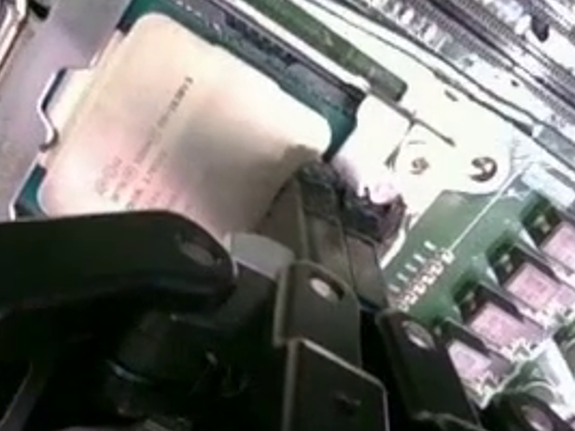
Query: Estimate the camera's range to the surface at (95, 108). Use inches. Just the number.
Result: 5.7
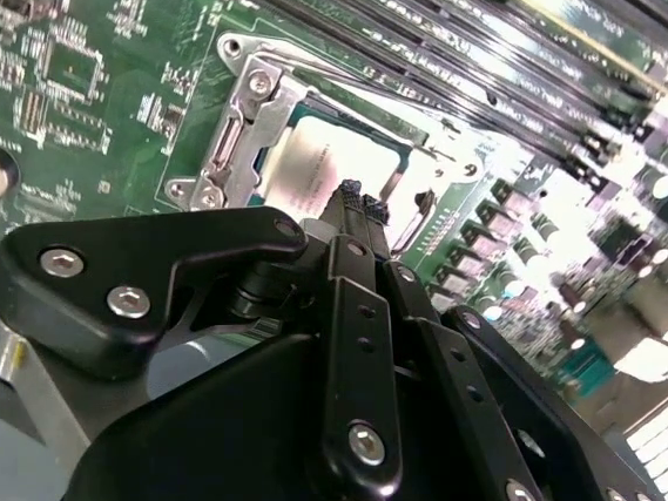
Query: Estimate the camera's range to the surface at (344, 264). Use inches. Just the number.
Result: 4.3
